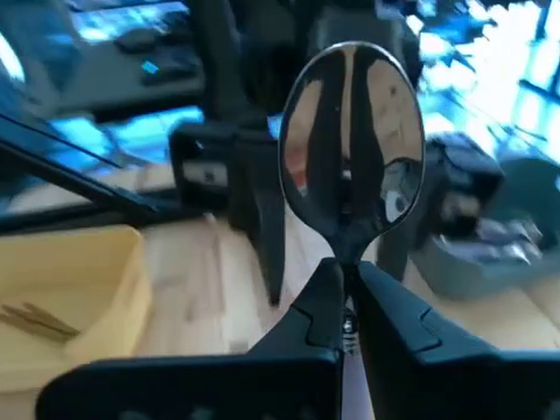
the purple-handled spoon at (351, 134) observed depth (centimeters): 10
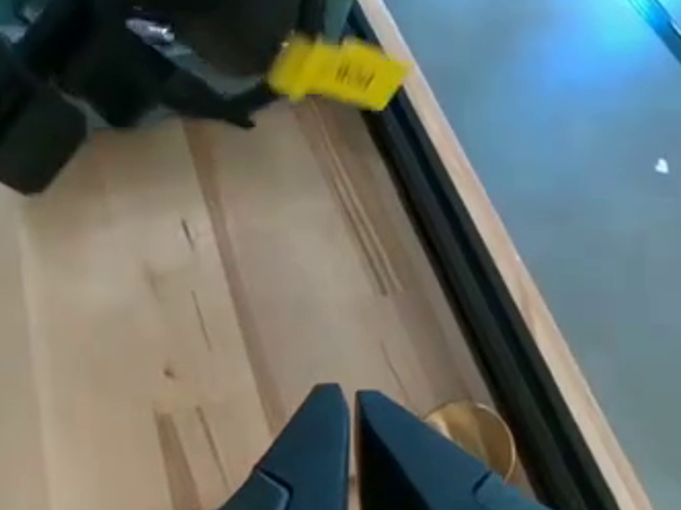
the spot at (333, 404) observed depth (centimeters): 9
